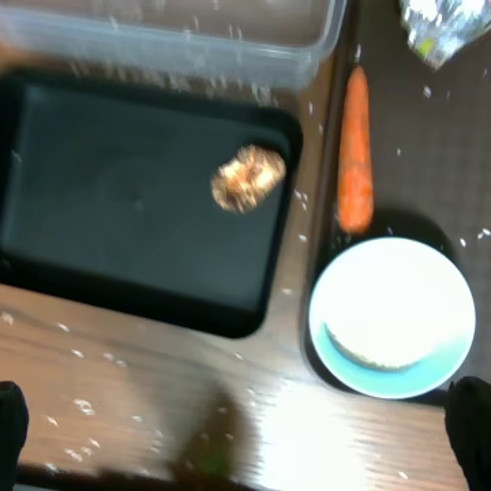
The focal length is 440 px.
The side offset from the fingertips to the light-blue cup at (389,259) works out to 12 centimeters right.
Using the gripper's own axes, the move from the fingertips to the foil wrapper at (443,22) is 16 centimeters right, 8 centimeters up and 32 centimeters forward.
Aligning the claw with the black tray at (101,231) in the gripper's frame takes 12 centimeters left and 9 centimeters down.
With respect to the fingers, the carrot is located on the right.
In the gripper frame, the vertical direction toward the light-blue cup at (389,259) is down.
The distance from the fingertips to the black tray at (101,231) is 33 centimeters.
